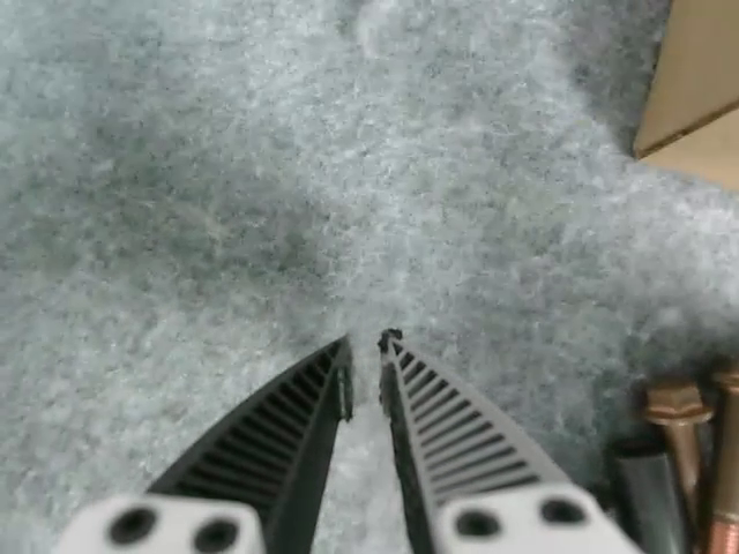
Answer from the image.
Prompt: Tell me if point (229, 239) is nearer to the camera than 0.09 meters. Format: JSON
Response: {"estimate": false}

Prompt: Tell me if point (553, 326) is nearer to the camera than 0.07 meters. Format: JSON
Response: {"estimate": false}

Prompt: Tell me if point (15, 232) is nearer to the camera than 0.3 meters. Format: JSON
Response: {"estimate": true}

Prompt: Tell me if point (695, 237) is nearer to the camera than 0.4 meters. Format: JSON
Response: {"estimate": true}

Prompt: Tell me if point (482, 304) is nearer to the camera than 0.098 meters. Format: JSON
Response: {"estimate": false}

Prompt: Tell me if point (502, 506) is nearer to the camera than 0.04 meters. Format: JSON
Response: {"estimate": false}

